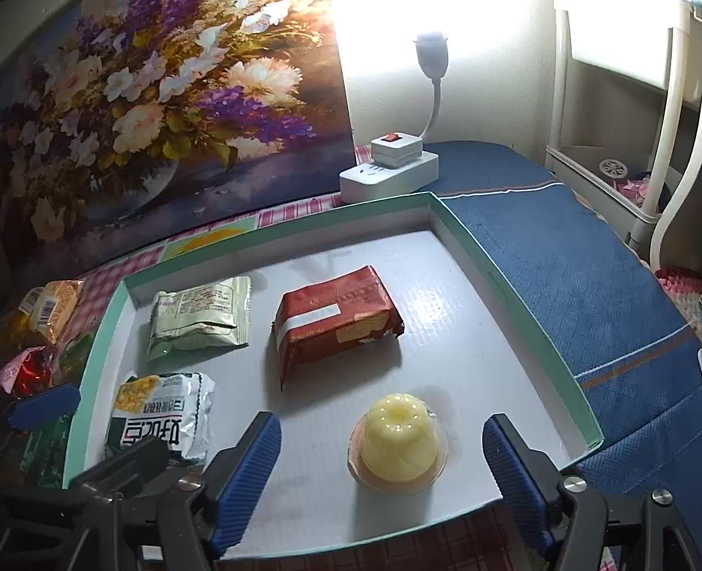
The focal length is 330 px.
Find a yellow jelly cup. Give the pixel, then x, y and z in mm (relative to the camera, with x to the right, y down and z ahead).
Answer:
(400, 448), at (19, 64, 118)

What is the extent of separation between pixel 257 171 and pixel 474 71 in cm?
34.4

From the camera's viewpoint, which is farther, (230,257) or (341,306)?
(230,257)

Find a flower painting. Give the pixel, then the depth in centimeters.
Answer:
(157, 98), 29.0 centimeters

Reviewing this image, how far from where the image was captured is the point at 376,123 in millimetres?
447

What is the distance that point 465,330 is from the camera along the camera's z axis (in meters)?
0.195

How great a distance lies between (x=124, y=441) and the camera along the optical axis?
13.7 centimetres

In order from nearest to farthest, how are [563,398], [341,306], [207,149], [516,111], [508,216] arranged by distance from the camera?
[563,398], [341,306], [508,216], [207,149], [516,111]

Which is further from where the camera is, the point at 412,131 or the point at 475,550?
the point at 412,131

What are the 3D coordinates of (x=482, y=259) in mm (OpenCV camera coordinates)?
(86, -19, 206)

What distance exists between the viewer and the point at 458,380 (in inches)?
6.70

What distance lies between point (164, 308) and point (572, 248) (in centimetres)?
34.2

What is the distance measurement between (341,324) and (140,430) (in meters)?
0.131

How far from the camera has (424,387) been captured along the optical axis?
17.1cm

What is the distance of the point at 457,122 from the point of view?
44.7cm

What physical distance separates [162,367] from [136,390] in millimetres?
48

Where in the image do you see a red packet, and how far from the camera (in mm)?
(334, 318), 182 mm

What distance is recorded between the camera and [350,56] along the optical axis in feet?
1.257

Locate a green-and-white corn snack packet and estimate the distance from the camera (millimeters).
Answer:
[162, 416], 149 millimeters

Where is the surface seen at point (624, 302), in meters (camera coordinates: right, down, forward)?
(0.210, 0.006, 0.191)

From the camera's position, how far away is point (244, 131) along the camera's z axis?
0.325 meters

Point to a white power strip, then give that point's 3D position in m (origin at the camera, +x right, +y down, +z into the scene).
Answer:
(388, 171), at (0.036, -0.116, 0.318)

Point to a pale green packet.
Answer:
(200,317)
